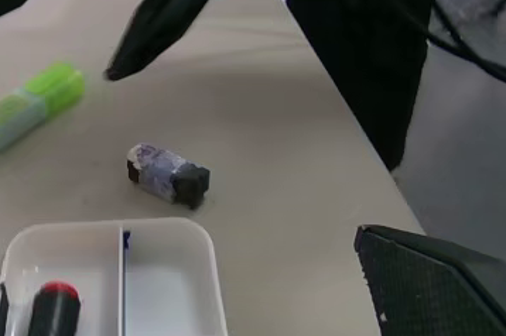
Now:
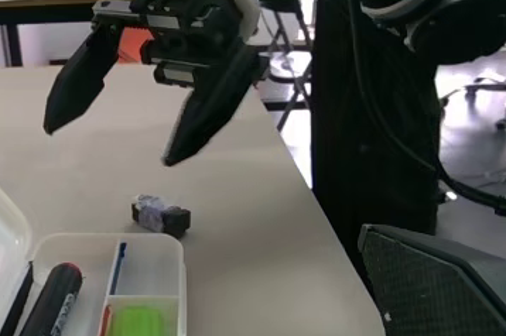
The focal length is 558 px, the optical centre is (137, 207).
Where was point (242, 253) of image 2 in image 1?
[282, 224]
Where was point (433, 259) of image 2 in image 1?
on the gripper
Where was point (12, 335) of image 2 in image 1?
out of view
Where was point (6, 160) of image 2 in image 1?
out of view
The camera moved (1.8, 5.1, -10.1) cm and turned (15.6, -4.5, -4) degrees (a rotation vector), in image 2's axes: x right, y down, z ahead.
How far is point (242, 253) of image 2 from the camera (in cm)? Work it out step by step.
Same point in image 1: (282, 224)
Lens distortion: small
Without the rotation = (282, 224) rotated by (-15.6, 4.5, 4) degrees = (332, 396)
Disparity in y = 396 − 253 = 143 px
Pixels from centre = 396 − 207 = 189 px
Depth = (focal length × move down − pixels from centre × move ahead) ÷ disparity = (558 × 5.1 − 189 × (-10.1)) ÷ 143 = (2845.8 − (-1908.9)) ÷ 143 = 4754.7 ÷ 143 = 33.2 cm
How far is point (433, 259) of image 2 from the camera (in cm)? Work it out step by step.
Same point in image 1: it moves with the camera, so can't triangulate
Estimated depth ≈ 8.0 cm
